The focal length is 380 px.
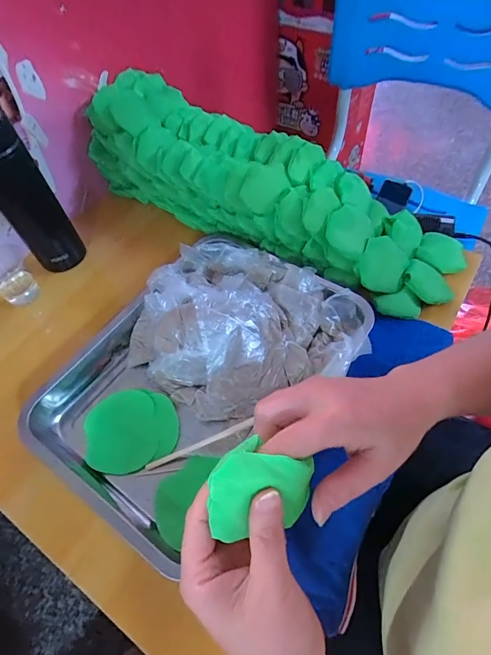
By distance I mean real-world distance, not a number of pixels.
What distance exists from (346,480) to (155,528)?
22.1cm

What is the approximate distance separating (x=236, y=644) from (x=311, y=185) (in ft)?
1.638

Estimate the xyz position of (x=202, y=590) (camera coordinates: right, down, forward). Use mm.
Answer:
(-23, 143, 205)

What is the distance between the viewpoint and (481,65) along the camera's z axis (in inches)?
40.00

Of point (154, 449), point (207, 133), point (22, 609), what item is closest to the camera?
point (154, 449)

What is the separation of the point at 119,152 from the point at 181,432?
1.653ft

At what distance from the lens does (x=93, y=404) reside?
0.460m

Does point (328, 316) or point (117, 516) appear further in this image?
point (328, 316)

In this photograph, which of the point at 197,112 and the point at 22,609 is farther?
the point at 22,609

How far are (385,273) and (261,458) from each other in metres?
0.375

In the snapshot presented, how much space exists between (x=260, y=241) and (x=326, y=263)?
0.329 ft

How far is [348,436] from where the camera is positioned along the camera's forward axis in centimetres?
23.0

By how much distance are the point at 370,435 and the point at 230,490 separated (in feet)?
0.308

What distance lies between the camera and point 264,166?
0.525m

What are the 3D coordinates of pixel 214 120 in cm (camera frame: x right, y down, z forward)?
(-5.3, -34.8, 63.5)

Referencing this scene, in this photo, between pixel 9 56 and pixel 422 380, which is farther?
pixel 9 56

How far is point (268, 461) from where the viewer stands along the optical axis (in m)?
0.209

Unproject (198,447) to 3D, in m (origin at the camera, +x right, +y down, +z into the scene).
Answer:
(-0.050, 0.126, 0.394)

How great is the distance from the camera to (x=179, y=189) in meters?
0.593

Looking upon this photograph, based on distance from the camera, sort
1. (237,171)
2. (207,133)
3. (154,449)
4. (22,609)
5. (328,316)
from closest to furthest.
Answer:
(154,449) → (328,316) → (237,171) → (207,133) → (22,609)

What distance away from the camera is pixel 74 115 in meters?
0.643

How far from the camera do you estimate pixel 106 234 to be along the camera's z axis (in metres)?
0.667

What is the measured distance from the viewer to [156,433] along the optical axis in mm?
413
